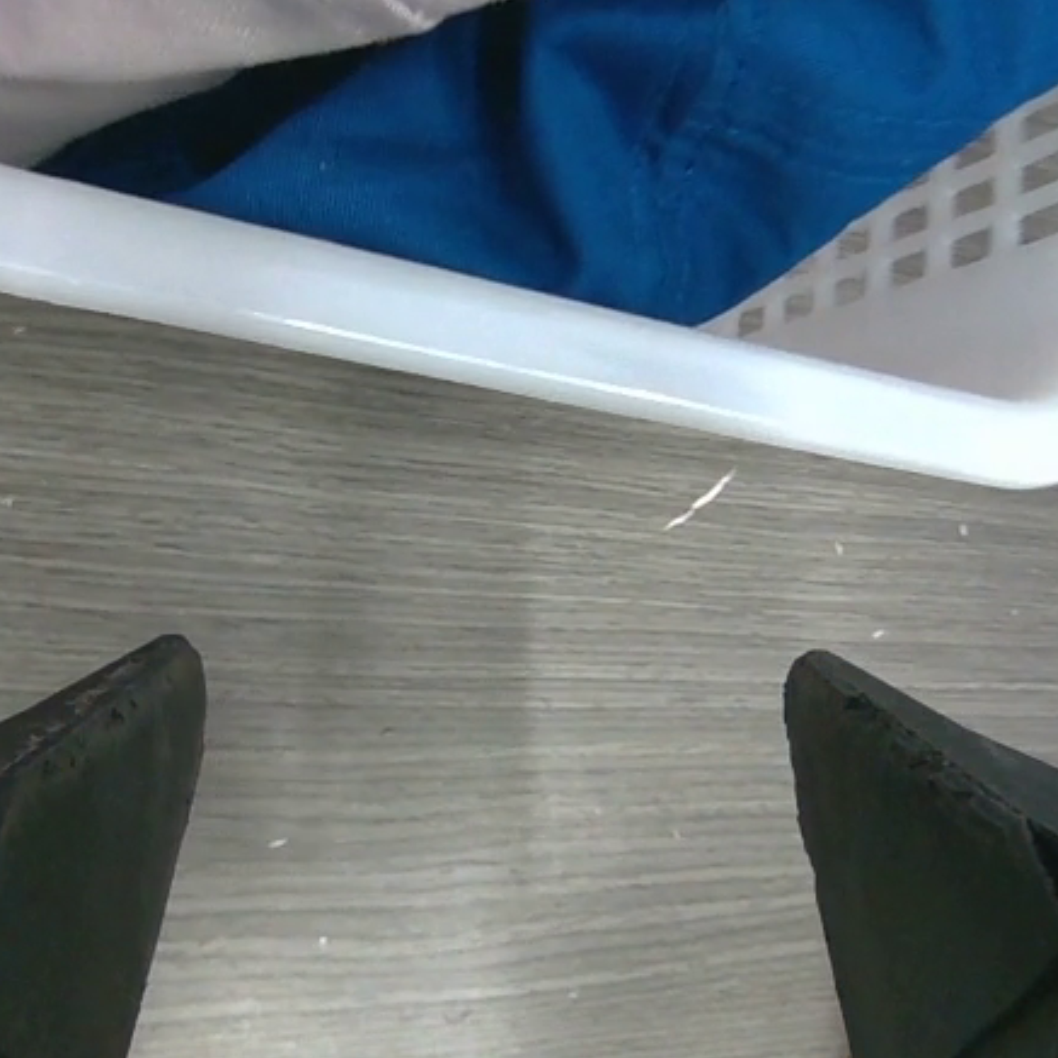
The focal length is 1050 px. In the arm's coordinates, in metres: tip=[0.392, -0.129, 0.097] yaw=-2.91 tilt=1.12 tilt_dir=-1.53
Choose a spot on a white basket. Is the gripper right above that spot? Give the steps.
White basket: pixel (957, 347)
Spot straight below the gripper: (358, 703)
Offset right in the picture ≈ 0.095 m
Offset up in the picture ≈ 0.064 m
Picture right, in the arm's axes = (cos(yaw), sin(yaw)) = (cos(-2.91), sin(-2.91)) = (-0.973, -0.230)
Picture up, in the arm's axes = (-sin(yaw), cos(yaw)) = (0.230, -0.973)
Move = offset right × picture right + offset up × picture up = 0.095 × (-0.973, -0.230) + 0.064 × (0.230, -0.973) = (-0.078, -0.084) m
Goal = tip + move = (0.392, -0.129) + (-0.078, -0.084) = (0.314, -0.213) m
Distance to move = √((-0.078)² + (-0.084)²) = 0.115 m
Lined up (within 0.02 m)? 0.115 ≥ 0.02, so no
